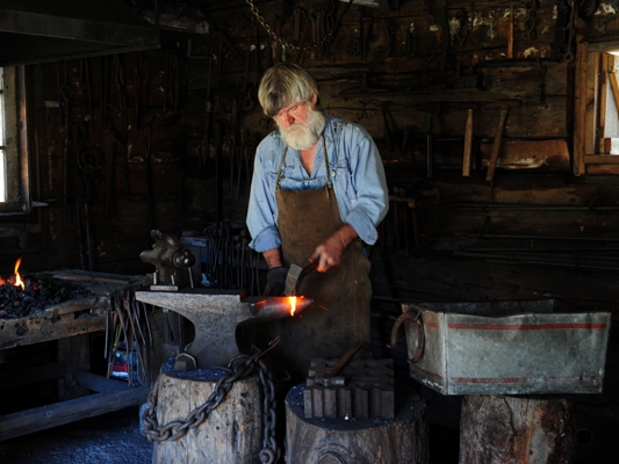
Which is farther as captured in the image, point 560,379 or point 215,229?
point 215,229

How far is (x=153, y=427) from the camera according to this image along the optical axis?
10.5ft

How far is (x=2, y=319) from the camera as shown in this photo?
372 centimetres

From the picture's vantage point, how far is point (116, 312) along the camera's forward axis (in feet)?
13.5

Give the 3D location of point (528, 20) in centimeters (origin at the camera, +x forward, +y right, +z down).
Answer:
(460, 130, -125)

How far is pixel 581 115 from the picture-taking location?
14.8 feet

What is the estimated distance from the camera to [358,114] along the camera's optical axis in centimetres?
549

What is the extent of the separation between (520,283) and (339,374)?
213 cm

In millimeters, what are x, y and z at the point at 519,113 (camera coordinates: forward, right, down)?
(4732, 1277, -723)

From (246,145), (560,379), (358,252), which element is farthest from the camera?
(246,145)

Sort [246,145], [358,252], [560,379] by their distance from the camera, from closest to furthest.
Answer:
[560,379]
[358,252]
[246,145]

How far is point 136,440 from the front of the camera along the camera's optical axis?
14.9 ft

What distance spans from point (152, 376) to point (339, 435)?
1842 mm

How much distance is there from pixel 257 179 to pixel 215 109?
114 inches

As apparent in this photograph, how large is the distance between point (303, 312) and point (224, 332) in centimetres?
59

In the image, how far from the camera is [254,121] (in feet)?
20.5

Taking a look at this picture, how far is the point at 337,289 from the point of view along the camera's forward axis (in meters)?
3.69

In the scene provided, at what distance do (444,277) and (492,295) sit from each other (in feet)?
1.23

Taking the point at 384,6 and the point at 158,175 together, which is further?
the point at 158,175

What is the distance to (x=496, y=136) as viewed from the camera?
4.77m

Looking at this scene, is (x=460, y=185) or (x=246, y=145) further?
(x=246, y=145)

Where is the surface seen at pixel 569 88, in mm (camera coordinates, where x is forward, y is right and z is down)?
(4547, 1518, -837)

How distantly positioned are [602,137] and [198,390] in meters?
2.84
